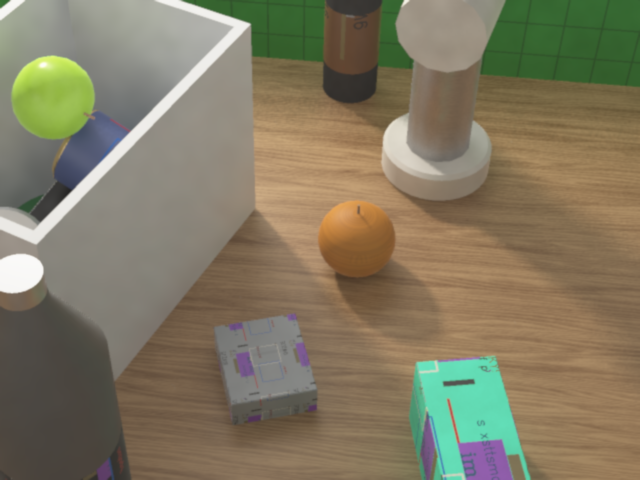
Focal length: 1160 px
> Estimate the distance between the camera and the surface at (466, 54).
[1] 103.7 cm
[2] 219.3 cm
[1]
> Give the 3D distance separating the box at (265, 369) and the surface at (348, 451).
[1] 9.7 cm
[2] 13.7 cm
[1]
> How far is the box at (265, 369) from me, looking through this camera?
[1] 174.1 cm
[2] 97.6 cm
[2]
